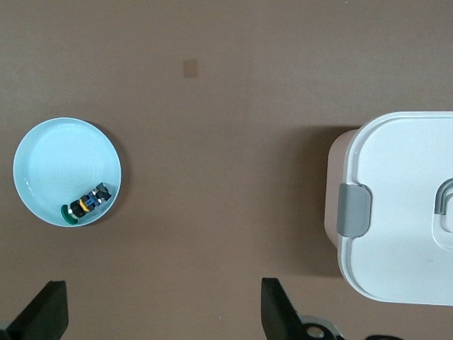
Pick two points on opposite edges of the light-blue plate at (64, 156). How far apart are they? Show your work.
True size ≈ 18.3 cm
Edges: (14, 172), (121, 172)
Apparent size = 121 - 14 = 107 px
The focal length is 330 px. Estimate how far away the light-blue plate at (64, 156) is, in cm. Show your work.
Distance = focal length · true size / apparent size = 330 · 18.3 / 107 = 56.4 cm
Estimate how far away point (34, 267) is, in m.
0.58
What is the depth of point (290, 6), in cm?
51.3
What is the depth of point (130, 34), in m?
0.53
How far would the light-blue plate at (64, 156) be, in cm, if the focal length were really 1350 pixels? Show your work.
Distance = focal length · true size / apparent size = 1350 · 18.3 / 107 = 230.9 cm
